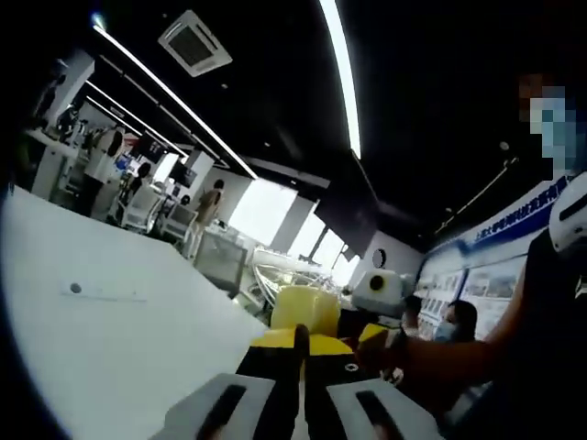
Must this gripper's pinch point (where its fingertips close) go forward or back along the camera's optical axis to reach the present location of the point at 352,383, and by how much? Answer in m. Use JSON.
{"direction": "back", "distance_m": 0.074}

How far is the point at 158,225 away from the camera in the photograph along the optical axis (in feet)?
8.750

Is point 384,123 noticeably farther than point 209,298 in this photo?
Yes

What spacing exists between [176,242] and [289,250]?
8.816 feet

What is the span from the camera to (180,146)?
5.225 metres

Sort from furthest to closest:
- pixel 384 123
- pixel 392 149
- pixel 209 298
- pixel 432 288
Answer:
1. pixel 432 288
2. pixel 392 149
3. pixel 384 123
4. pixel 209 298

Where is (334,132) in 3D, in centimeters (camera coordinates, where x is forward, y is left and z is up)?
(250.0, -45.4, 151.6)

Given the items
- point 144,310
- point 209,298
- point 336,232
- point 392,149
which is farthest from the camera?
point 392,149

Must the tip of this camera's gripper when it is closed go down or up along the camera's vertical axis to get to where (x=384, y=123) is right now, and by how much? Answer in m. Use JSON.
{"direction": "up", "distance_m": 1.352}

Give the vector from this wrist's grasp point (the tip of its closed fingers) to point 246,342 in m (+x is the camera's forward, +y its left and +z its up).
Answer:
(0.424, 0.182, -0.293)

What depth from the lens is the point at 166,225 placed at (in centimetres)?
235.7

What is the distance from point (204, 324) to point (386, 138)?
2.503m

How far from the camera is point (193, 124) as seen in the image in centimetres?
373.5

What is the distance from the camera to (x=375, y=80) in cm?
129.4

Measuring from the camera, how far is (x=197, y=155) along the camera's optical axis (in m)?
4.983

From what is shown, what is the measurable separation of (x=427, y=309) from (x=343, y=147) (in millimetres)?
2709

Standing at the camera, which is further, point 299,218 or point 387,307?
point 299,218

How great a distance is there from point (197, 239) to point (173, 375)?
10.309 ft

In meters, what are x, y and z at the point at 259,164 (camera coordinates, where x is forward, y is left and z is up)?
(4.479, 1.082, 1.789)

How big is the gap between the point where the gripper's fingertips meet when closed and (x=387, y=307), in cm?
17.3

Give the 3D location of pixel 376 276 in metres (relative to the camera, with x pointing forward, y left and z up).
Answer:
(0.264, -0.106, -0.057)

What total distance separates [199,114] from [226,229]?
267.0 centimetres

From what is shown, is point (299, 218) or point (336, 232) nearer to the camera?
point (336, 232)

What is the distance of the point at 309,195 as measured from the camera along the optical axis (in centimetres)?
492.0

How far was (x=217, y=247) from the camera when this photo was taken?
1.388 metres

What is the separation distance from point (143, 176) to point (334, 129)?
2717mm

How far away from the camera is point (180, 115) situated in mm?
3482
